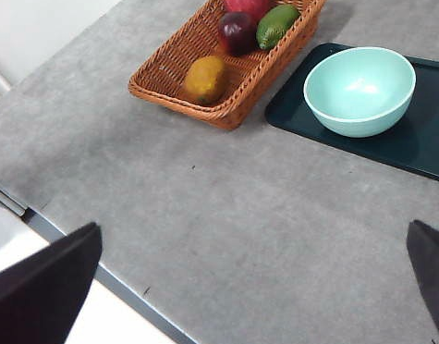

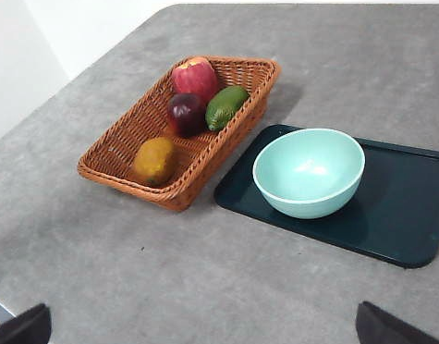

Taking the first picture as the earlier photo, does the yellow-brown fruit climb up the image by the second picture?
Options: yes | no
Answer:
no
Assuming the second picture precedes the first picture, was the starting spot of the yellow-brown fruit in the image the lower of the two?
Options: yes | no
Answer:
yes
